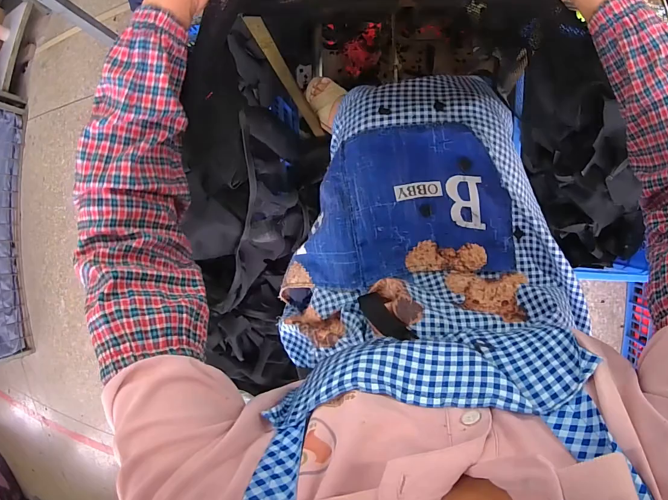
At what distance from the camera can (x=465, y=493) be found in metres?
0.156

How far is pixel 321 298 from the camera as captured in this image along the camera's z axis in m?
0.456

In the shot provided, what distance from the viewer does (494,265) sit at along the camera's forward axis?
408 mm

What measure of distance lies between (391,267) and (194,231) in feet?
1.655

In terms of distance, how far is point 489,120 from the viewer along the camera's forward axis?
397 millimetres

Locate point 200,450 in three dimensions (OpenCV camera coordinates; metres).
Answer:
(-0.083, 0.119, 0.187)

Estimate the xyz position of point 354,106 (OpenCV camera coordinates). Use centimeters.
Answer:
(2.3, -17.8, 43.7)

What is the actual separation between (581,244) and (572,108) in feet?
1.048

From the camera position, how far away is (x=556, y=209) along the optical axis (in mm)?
694

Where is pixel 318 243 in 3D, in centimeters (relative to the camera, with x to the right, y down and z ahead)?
(-1.8, -0.7, 44.4)

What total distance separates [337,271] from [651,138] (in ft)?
1.165

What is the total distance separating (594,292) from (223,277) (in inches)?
41.97

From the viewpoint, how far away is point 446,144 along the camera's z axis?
392 millimetres

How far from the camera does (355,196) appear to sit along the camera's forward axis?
41.4 cm

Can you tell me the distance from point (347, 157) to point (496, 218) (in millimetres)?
186

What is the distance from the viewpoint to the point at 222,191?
0.768 meters

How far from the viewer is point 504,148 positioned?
0.398 m

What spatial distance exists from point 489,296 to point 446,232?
0.093 meters
